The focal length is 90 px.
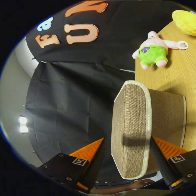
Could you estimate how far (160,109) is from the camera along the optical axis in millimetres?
152

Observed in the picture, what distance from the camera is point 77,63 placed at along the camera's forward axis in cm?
97.2

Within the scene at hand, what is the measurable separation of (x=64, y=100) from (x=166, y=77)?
94.5cm

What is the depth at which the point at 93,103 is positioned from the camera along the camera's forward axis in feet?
2.957

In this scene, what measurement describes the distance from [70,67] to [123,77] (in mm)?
641

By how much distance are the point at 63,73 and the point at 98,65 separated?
435 millimetres

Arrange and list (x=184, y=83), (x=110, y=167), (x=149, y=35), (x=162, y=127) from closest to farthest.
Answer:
(x=162, y=127) → (x=184, y=83) → (x=149, y=35) → (x=110, y=167)

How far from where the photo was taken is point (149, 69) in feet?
1.344

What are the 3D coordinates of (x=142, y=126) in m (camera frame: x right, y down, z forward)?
(0.064, 0.049, 0.114)

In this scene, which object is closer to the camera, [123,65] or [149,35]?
[149,35]

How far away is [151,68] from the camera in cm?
38.0

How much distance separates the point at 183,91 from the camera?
17.6 cm

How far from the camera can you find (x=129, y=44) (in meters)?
0.582

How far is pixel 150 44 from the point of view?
240 millimetres

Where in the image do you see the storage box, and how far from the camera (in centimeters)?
(168,117), 14.9 centimeters

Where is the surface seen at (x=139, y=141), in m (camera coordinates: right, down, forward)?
(0.058, 0.077, 0.109)

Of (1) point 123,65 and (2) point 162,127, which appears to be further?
(1) point 123,65

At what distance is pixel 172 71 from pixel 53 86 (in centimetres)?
112.5
